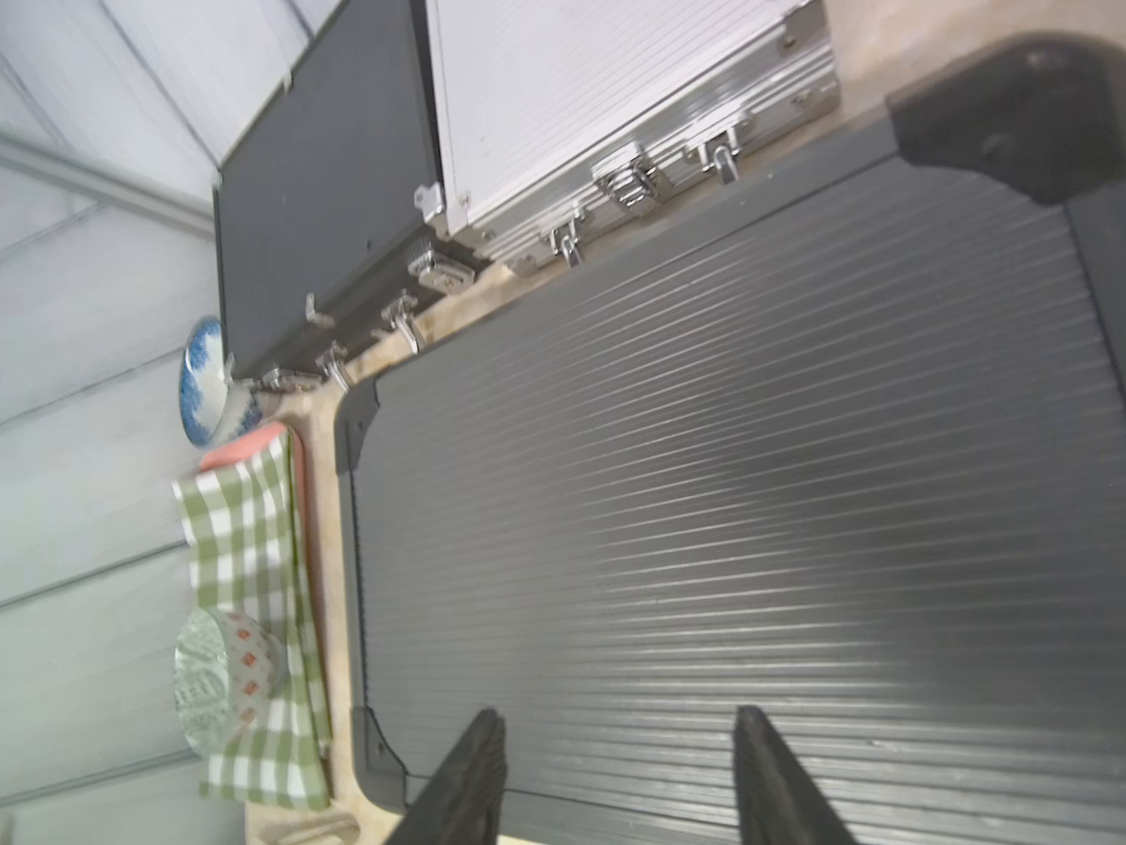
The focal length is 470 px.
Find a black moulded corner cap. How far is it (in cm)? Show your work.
Location: (1037, 113)
Opposite edges: (1007, 40), (1048, 204)
Span in the image = sqrt((1048 - 1007)^2 + (204 - 40)^2) = 169 px
Physical span: about 4.0 cm
Depth = focal length * physical span / span in the image = 470 * 4.0 / 169 = 11.1 cm
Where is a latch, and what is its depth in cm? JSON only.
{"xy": [629, 177], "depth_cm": 24.3}
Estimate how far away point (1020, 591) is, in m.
0.110
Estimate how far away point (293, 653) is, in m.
0.415
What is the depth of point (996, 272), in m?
0.117
